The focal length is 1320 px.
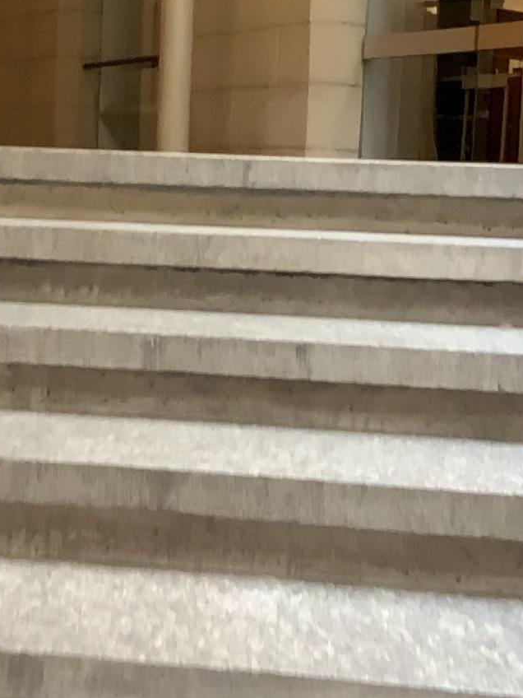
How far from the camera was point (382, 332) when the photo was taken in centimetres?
228

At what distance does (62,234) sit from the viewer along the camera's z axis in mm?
2541

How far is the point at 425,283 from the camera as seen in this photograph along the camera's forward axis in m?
2.49

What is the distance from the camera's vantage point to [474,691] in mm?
1569

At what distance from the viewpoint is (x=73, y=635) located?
1687 mm

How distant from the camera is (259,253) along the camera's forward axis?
2533 millimetres

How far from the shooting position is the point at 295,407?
219cm

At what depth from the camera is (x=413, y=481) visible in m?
1.92

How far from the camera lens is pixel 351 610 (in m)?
1.79

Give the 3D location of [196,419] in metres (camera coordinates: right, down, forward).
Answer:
(-0.10, 0.11, 2.15)

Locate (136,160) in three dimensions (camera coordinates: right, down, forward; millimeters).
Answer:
(-275, -413, 2858)
